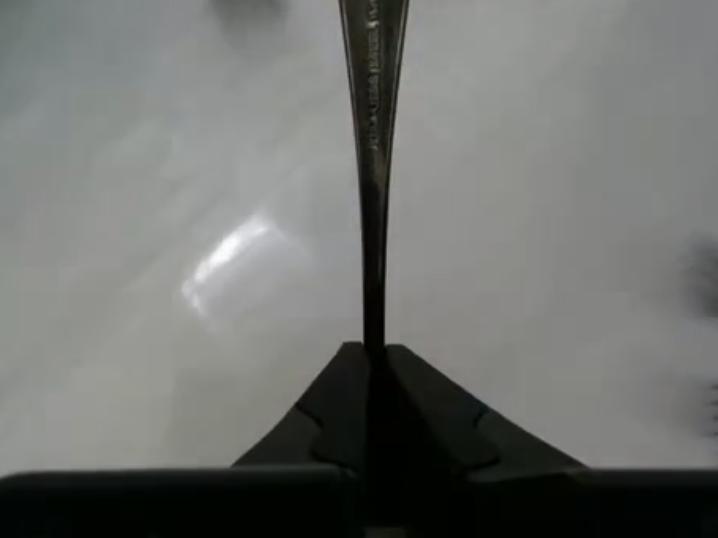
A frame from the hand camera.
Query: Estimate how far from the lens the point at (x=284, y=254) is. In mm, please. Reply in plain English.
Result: Estimated at 229 millimeters.
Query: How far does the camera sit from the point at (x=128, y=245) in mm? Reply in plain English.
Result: Depth: 219 millimeters.
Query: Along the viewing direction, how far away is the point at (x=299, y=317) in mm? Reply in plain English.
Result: Maybe 226 millimeters.
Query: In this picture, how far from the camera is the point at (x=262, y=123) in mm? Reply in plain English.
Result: I'd estimate 236 millimeters.
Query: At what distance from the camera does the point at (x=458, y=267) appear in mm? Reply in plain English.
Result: About 240 millimeters from the camera.
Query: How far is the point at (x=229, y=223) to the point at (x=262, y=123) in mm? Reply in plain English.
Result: That's roughly 50 millimeters.
